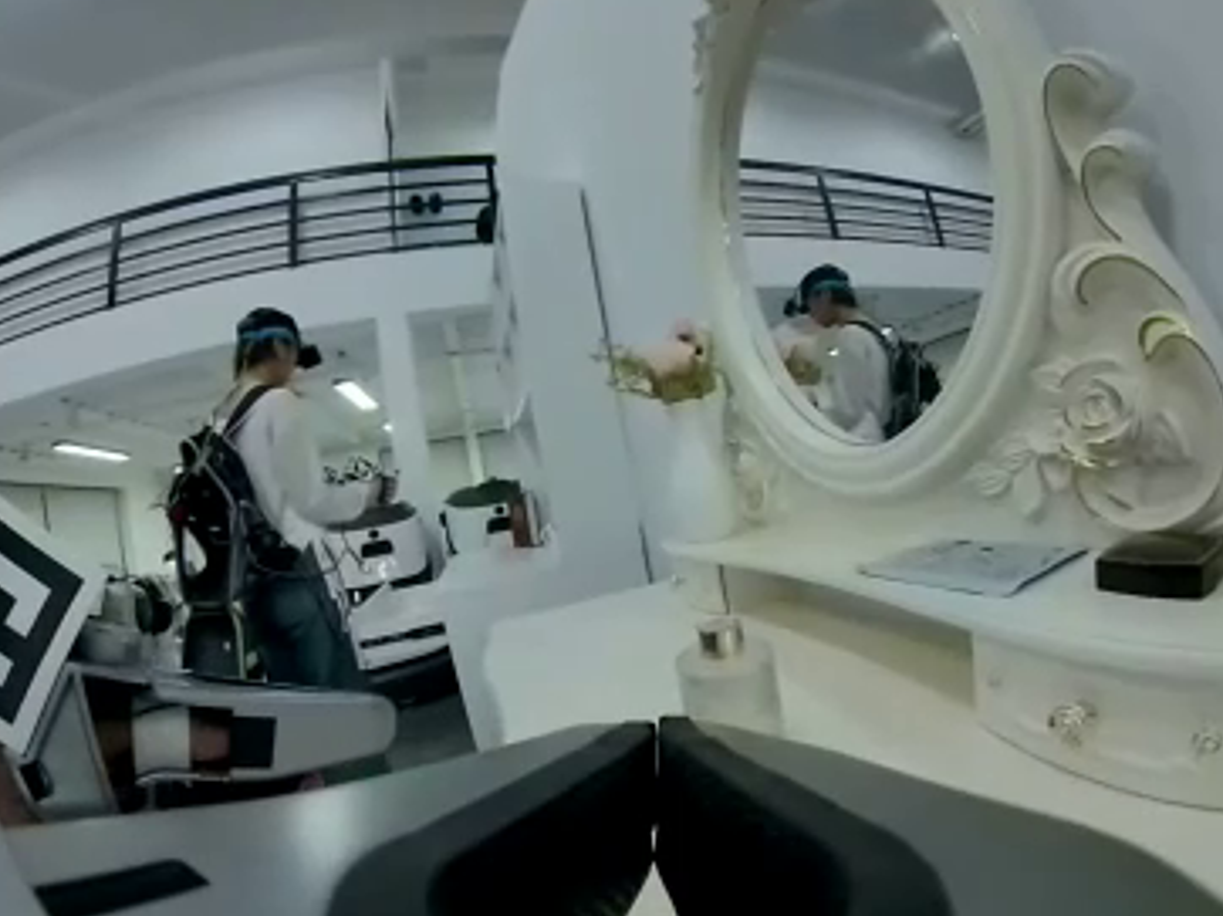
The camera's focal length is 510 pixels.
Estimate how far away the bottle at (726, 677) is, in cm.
32.6
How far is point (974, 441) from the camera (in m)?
0.370
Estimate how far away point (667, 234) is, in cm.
97.8
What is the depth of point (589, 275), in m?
1.458
